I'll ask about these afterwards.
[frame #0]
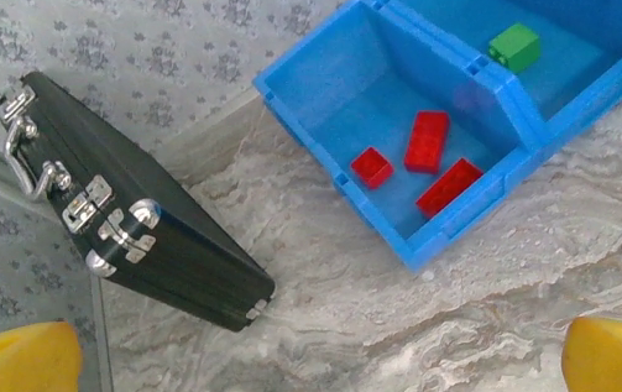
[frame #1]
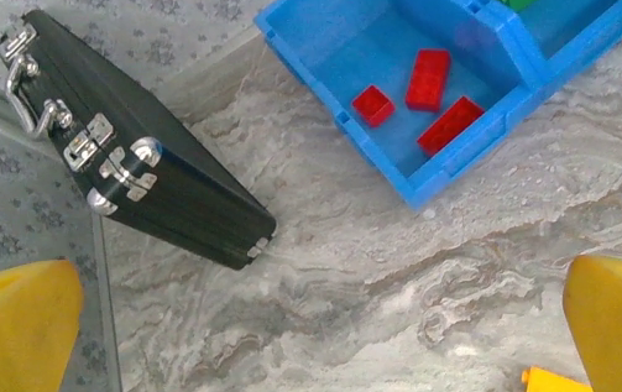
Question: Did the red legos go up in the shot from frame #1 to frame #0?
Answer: no

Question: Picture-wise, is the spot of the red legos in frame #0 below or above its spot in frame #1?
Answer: below

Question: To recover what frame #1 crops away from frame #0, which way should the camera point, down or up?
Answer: up

